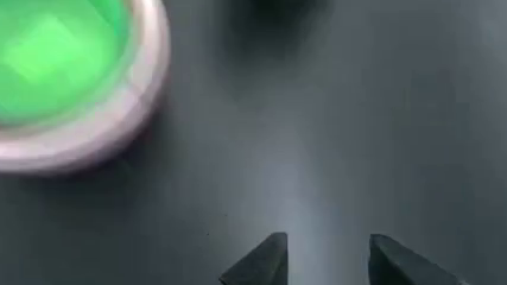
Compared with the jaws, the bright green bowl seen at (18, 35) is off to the left.
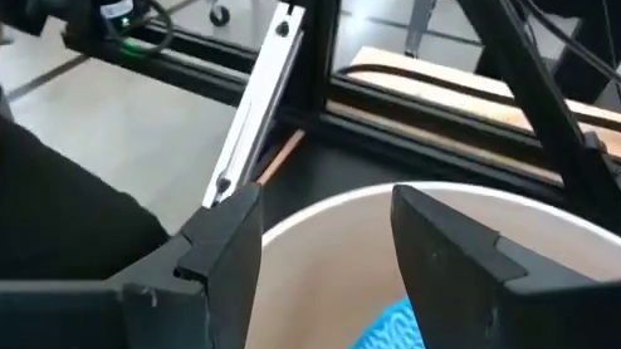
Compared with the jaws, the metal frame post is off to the left.
